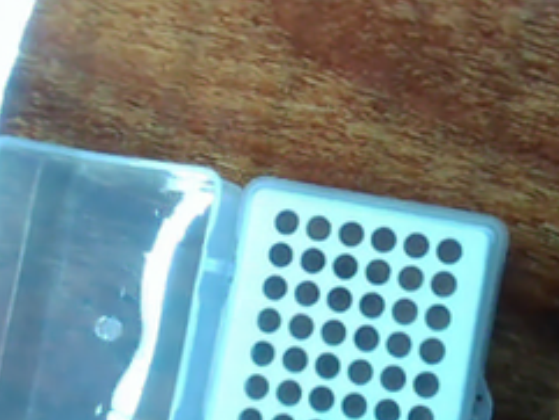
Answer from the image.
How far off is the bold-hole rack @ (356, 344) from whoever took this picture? Somewhere near 32.7 centimeters.
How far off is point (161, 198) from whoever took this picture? Somewhere near 39.7 centimeters.
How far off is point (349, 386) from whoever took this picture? Somewhere near 32.6 centimeters.
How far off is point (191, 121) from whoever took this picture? Somewhere near 39.9 centimeters.
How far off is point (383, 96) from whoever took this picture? Somewhere near 38.9 centimeters.
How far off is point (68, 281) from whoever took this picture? Somewhere near 39.9 centimeters.
